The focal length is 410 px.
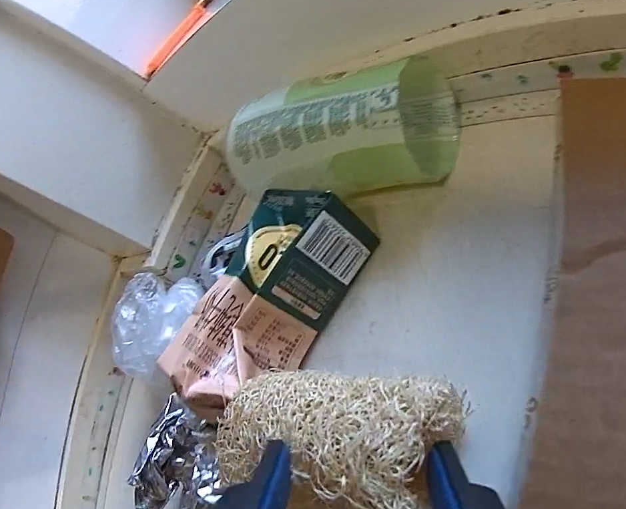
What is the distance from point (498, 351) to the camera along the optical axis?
0.125m

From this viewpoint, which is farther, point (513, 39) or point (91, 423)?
point (91, 423)

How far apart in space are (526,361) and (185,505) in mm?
164

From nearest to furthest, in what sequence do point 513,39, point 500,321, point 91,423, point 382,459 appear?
point 382,459
point 500,321
point 513,39
point 91,423

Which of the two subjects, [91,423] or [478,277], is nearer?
[478,277]

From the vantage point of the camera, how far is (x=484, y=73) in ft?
0.570

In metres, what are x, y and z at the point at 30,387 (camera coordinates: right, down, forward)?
(-0.251, 0.098, 0.282)

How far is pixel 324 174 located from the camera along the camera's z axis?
175mm

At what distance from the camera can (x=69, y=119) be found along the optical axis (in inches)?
9.70

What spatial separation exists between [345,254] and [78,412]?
286 mm

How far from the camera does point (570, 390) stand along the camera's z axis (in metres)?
0.094

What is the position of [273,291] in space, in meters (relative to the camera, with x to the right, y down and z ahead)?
(-0.016, 0.015, 0.167)

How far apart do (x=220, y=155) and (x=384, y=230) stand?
0.180 meters

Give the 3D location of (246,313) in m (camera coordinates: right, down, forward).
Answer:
(-0.027, 0.023, 0.164)

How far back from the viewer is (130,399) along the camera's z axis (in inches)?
12.21

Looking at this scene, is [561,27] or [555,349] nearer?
[555,349]

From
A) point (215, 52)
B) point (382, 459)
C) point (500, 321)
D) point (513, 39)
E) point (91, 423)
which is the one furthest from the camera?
point (91, 423)

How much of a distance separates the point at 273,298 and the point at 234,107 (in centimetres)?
17.2

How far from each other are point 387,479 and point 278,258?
0.337 ft

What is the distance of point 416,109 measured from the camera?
0.520ft

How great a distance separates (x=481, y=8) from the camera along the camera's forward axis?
0.153 meters

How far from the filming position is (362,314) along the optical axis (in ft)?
0.576

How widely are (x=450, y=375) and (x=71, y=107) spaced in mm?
295
